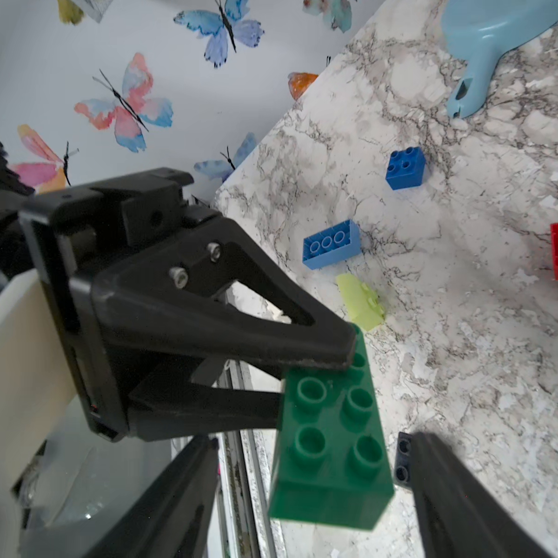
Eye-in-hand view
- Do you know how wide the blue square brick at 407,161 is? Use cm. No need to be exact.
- It measures about 4 cm.
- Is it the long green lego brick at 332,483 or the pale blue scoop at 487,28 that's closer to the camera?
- The long green lego brick is nearer.
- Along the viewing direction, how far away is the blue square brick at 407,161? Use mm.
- Close to 311 mm.
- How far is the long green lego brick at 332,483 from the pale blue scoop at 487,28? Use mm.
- 398 mm
